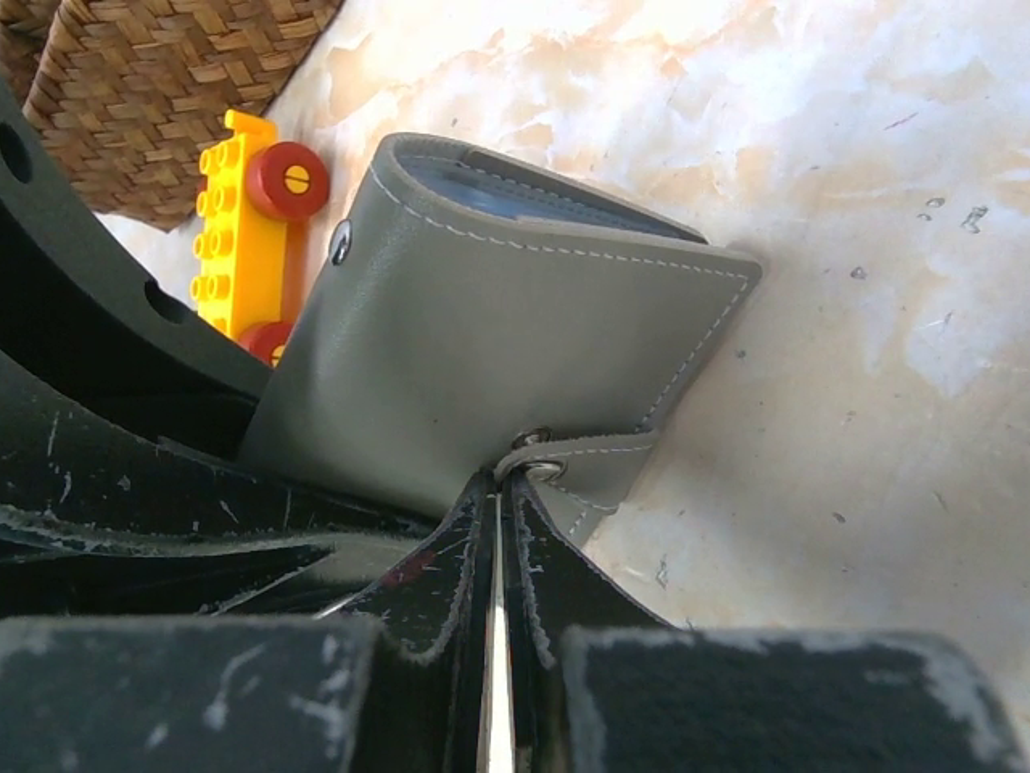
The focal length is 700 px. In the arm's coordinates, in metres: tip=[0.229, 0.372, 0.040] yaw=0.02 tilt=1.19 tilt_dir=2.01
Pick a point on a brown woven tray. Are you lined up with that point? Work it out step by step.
Brown woven tray: at (129, 71)
Where the gripper would land if lowered straight down: (501, 487)
Offset right in the image ~ -0.165 m
Offset up in the image ~ 0.154 m
Image right, in the arm's axes = (cos(yaw), sin(yaw)) = (cos(0.02), sin(0.02)) = (1.000, 0.020)
Image up, in the arm's axes = (-sin(yaw), cos(yaw)) = (-0.020, 1.000)
Move = offset right * image right + offset up * image up = -0.165 * (1.000, 0.020) + 0.154 * (-0.020, 1.000) = (-0.168, 0.151) m
Goal = tip + move = (0.229, 0.372) + (-0.168, 0.151) = (0.061, 0.523) m
Length of the move = sqrt((-0.168)**2 + 0.151**2) = 0.226 m
Lined up (within 0.02 m)? 0.226 >= 0.02, so no
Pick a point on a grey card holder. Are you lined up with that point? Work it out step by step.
Grey card holder: at (517, 314)
Where the gripper would land if lowered straight down: (501, 487)
Offset right in the image ~ 0.033 m
Offset up in the image ~ 0.026 m
Image right, in the arm's axes = (cos(yaw), sin(yaw)) = (cos(0.02), sin(0.02)) = (1.000, 0.020)
Image up, in the arm's axes = (-sin(yaw), cos(yaw)) = (-0.020, 1.000)
Move = offset right * image right + offset up * image up = 0.033 * (1.000, 0.020) + 0.026 * (-0.020, 1.000) = (0.032, 0.027) m
Goal = tip + move = (0.229, 0.372) + (0.032, 0.027) = (0.261, 0.399) m
Length of the move = sqrt(0.032**2 + 0.027**2) = 0.042 m
Lined up (within 0.02 m)? 0.042 >= 0.02, so no
